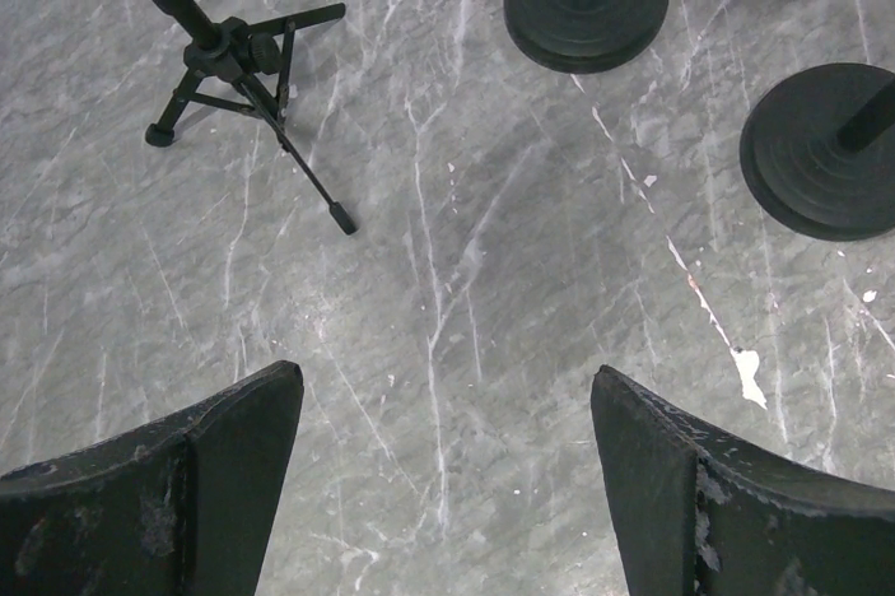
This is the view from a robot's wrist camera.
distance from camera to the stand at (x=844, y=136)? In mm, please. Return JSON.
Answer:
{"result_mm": 309}
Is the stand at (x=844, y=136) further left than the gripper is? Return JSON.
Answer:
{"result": false}
